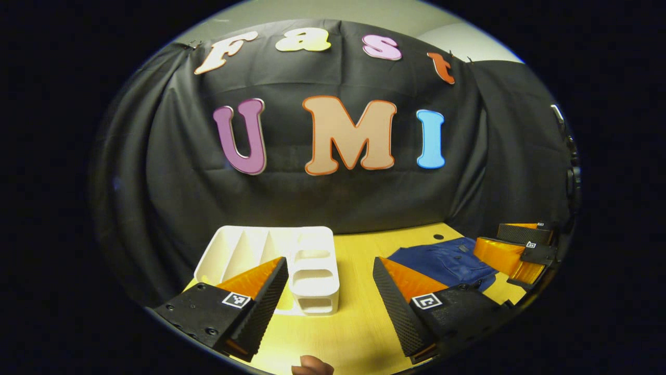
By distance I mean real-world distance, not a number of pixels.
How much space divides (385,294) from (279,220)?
58.9 cm

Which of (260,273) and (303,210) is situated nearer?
(260,273)

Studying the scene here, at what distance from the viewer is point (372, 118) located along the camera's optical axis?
52.9 centimetres

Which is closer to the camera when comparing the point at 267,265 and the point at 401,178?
the point at 267,265

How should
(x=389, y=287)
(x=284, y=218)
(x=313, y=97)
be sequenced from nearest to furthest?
(x=389, y=287), (x=313, y=97), (x=284, y=218)

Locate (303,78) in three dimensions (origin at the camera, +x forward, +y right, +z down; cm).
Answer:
(45.1, -9.9, -43.4)

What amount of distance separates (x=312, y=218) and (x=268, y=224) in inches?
7.37

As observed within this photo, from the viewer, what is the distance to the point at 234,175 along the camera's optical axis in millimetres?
533

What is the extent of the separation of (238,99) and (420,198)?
852 millimetres

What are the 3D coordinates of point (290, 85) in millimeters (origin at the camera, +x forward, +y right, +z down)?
(452, -142, -402)

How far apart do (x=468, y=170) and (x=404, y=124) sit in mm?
486

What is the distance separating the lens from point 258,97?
44.0cm

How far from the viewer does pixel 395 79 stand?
49.9 cm

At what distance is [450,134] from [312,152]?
0.651 m

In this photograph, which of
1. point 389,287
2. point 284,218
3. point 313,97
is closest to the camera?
point 389,287

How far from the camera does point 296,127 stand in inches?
19.75

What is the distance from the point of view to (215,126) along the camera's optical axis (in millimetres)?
448

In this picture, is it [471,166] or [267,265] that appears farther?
[471,166]

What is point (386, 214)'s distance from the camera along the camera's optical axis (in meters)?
0.658

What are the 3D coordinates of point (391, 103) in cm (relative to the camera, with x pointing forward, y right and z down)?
(52.3, 22.4, -37.0)

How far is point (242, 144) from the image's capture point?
48.7 centimetres

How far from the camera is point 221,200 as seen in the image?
563 mm

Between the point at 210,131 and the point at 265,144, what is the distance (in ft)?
0.759
